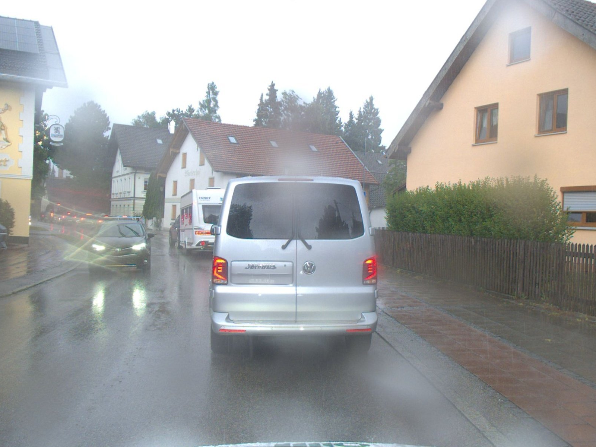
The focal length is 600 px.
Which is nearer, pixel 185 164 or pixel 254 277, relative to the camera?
pixel 254 277

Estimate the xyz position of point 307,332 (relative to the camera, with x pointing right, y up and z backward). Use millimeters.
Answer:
(95, -1061, -6145)

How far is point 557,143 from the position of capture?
17.2 metres

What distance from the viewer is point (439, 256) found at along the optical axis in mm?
14438

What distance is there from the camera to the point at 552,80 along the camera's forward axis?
57.2ft

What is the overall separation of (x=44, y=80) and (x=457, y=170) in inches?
689

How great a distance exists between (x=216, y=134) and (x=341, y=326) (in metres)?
45.6

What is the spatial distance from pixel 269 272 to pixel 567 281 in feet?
18.6

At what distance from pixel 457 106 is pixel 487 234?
30.8 ft

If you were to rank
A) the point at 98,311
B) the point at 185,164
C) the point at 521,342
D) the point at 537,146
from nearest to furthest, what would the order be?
the point at 521,342 → the point at 98,311 → the point at 537,146 → the point at 185,164

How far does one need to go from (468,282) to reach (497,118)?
8.25m

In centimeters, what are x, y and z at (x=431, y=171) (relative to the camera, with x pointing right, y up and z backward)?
(489, 181, -2211)

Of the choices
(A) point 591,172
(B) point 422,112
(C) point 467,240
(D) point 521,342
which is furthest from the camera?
(B) point 422,112

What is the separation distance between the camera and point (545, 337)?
303 inches

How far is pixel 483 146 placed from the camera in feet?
65.0

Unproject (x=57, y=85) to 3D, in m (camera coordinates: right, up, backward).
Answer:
(-10.20, 5.57, -25.38)

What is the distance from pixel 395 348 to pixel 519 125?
14.1 m

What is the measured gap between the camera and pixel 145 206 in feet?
203

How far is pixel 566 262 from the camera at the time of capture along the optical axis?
9617 millimetres

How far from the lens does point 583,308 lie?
9.16 m

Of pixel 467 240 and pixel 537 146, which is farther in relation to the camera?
pixel 537 146

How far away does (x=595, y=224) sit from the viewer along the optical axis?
16.2 m

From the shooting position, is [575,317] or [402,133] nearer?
[575,317]
